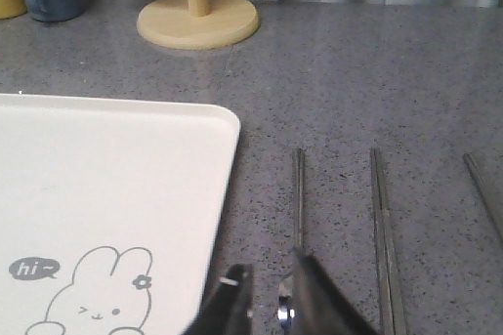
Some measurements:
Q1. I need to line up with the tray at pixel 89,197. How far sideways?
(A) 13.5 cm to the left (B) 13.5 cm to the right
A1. A

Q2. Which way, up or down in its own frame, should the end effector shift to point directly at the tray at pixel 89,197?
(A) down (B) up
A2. A

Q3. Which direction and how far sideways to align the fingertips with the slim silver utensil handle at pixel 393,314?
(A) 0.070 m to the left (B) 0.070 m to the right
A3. B

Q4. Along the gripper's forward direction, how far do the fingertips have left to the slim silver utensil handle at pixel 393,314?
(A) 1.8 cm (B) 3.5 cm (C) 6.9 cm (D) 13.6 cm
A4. D

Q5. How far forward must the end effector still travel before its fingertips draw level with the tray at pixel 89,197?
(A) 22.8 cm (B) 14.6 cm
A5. A

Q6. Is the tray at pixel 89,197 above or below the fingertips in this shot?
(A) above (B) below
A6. A

